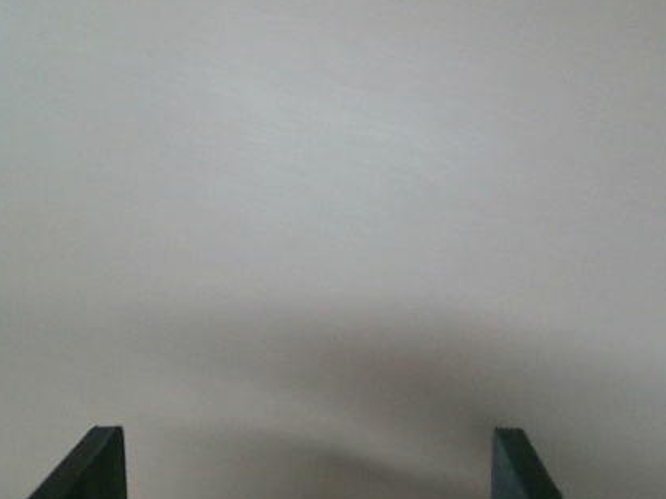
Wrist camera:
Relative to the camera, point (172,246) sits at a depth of twenty-seven centimetres.
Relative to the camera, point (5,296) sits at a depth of twenty-eight centimetres.
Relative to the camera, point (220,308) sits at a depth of twenty-seven centimetres.
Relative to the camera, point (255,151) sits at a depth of twenty-seven centimetres.
